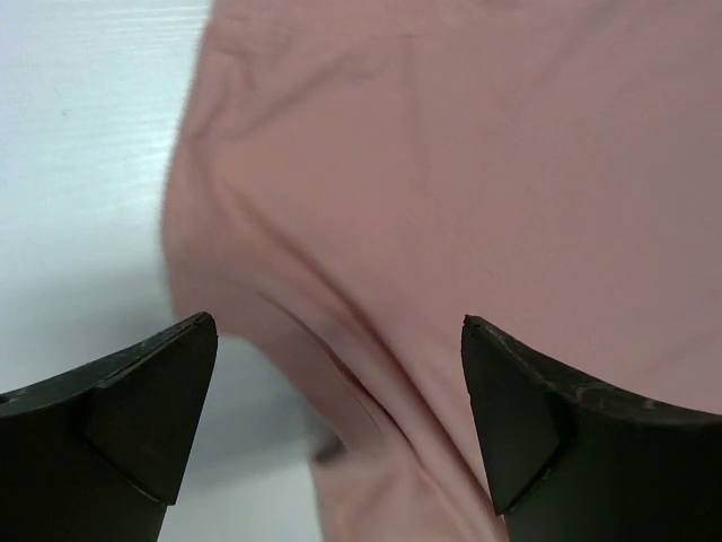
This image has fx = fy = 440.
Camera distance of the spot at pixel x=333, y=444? 251 millimeters
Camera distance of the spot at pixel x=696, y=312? 323 millimeters
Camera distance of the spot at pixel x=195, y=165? 216 millimeters
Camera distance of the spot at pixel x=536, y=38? 263 millimeters
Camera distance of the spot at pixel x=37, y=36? 193 millimeters
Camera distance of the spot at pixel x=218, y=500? 237 millimeters
